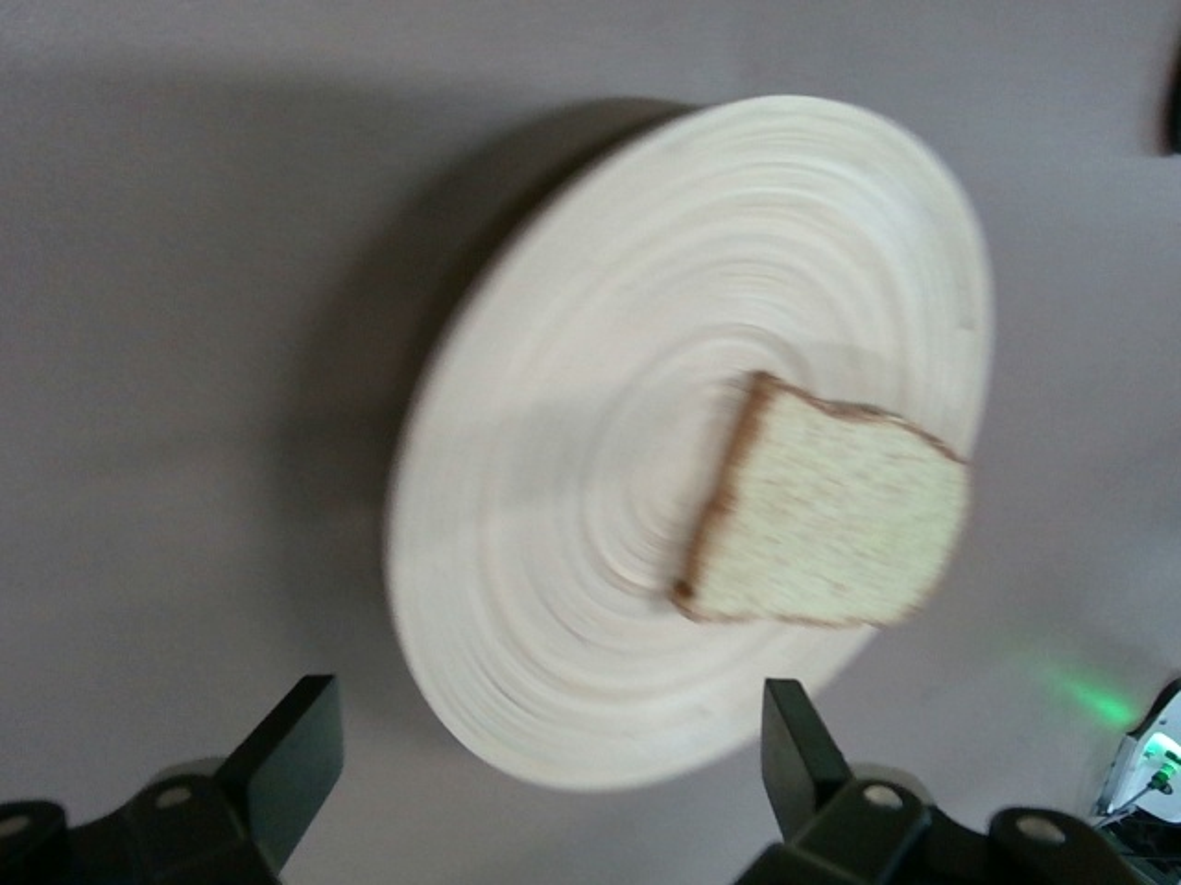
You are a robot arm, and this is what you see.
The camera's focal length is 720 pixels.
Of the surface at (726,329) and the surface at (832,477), the surface at (726,329) is lower.
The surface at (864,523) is 5 cm above the work surface.
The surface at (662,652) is 2 cm above the work surface.
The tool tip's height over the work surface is 13 cm.
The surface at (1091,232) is 0 cm above the work surface.
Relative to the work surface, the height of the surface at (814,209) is 3 cm.
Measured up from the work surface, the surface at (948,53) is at 0 cm.
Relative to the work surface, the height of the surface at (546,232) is 4 cm.
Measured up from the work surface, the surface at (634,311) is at 2 cm.
